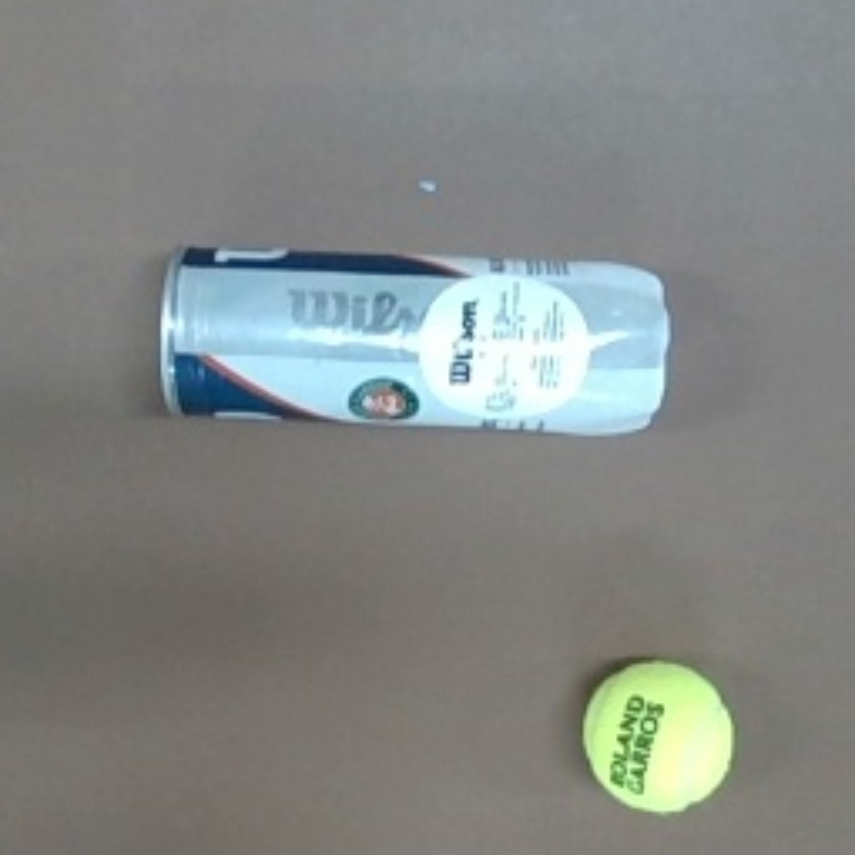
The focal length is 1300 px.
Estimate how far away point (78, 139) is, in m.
0.59
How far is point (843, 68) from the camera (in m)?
0.58
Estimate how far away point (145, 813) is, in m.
0.65
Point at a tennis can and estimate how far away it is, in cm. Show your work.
Pixel: (340, 336)
Opposite edges: (161, 330), (664, 351)
Apparent size = sqrt((664 - 161)^2 + (351 - 330)^2) = 503 px
Actual size ≈ 20.8 cm
Distance from the camera = focal length * actual size / apparent size = 1300 * 20.8 / 503 = 53.8 cm
